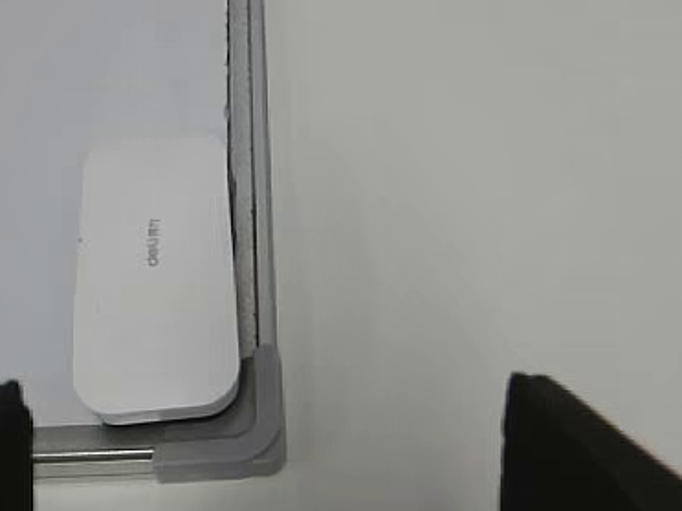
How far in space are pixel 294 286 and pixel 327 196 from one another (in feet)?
0.147

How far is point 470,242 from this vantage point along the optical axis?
35.1 cm

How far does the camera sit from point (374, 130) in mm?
384

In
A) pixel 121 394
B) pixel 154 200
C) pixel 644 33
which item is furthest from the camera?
pixel 644 33

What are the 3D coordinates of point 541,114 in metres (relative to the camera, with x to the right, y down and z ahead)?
(0.085, -0.060, 0.389)

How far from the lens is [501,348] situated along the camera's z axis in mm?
325

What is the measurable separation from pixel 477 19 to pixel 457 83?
0.044 meters

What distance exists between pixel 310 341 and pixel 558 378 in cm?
8.7

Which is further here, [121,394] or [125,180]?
[125,180]

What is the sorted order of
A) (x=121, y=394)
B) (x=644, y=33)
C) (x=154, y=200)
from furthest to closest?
(x=644, y=33)
(x=154, y=200)
(x=121, y=394)

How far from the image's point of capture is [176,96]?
39.0 centimetres

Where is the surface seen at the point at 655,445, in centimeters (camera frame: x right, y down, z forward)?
(10.2, 6.2, 30.5)

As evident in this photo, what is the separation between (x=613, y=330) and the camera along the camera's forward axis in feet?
1.082

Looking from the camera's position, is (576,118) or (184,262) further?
(576,118)

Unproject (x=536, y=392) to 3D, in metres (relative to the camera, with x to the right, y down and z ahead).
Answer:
(0.024, 0.017, 0.115)

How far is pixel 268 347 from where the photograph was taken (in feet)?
1.018

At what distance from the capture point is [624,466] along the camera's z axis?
9.7cm

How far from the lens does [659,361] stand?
0.323 metres

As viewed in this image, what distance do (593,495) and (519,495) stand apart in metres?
0.020

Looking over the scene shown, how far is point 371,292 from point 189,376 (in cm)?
8.4

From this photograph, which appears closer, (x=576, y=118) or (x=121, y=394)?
(x=121, y=394)

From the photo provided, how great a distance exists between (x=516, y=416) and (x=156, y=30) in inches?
13.48

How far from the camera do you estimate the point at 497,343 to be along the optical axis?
32.6cm
